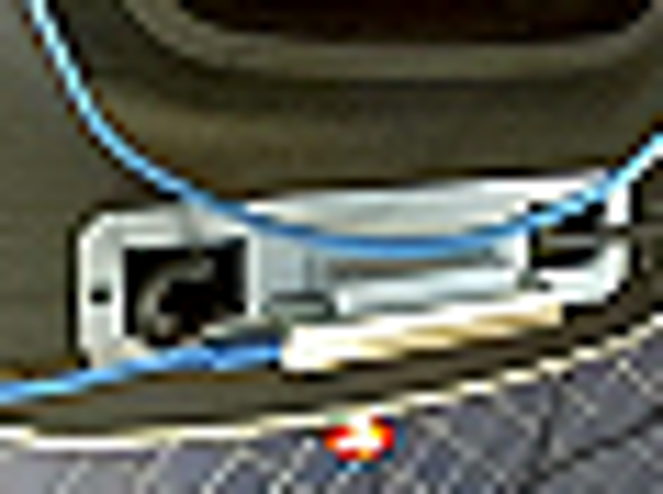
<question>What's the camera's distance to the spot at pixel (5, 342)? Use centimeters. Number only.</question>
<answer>31.1</answer>
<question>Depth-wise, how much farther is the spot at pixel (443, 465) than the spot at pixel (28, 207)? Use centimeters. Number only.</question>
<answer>56.1</answer>
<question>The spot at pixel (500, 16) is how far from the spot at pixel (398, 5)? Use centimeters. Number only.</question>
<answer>3.8</answer>
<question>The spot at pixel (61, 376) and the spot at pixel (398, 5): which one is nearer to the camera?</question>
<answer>spot at pixel (61, 376)</answer>
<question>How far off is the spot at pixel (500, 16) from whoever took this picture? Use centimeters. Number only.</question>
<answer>37.2</answer>
